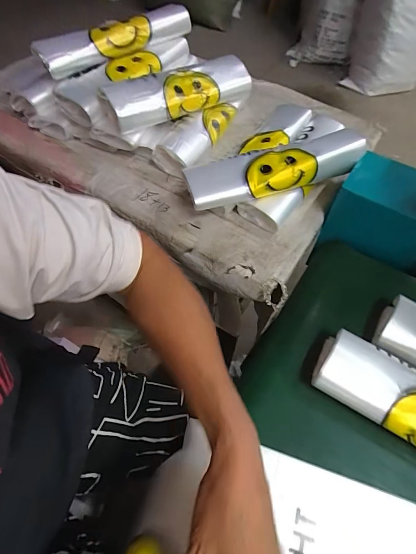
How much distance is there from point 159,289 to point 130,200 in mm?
342

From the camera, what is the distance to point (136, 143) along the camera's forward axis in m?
0.63

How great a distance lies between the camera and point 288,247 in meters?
0.55

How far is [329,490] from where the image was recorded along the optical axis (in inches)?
15.02

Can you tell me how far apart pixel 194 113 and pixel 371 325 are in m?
0.50

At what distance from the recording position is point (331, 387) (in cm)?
41.7

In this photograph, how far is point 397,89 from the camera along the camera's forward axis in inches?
71.16

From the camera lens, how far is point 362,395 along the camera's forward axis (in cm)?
40.8

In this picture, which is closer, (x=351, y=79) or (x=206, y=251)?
(x=206, y=251)

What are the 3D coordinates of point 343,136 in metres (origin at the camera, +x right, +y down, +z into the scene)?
(0.230, -0.238, 0.564)

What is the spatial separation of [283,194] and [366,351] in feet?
0.93

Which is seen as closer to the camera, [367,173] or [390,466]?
[390,466]

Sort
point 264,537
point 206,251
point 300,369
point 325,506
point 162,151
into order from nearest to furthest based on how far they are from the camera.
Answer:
point 264,537
point 325,506
point 300,369
point 206,251
point 162,151

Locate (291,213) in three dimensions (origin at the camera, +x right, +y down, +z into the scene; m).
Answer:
(0.147, -0.112, 0.583)

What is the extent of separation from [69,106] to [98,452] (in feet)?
1.93

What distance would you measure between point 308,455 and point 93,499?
14.93 inches

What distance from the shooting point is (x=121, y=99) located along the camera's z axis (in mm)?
582

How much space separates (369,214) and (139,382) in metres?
0.46

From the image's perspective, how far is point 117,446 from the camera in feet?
1.60

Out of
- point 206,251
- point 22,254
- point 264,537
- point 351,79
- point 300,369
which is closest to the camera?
point 264,537

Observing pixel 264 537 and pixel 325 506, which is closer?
pixel 264 537

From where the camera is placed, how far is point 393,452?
400 millimetres

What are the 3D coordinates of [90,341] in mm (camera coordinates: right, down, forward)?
(-222, 123, 628)
